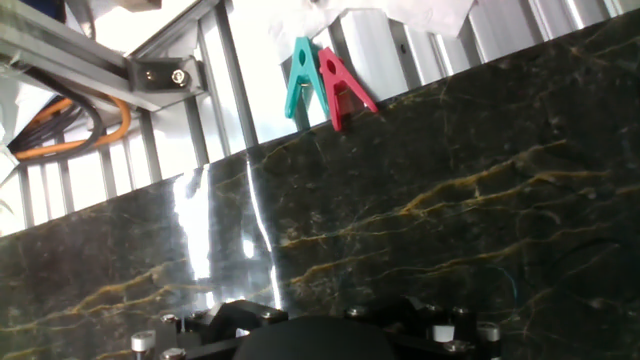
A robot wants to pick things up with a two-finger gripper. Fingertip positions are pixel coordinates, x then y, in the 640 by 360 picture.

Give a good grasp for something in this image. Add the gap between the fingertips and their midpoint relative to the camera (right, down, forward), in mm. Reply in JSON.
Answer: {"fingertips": [[275, 81], [390, 84]], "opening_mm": 81, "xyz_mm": [5, -63, 307]}

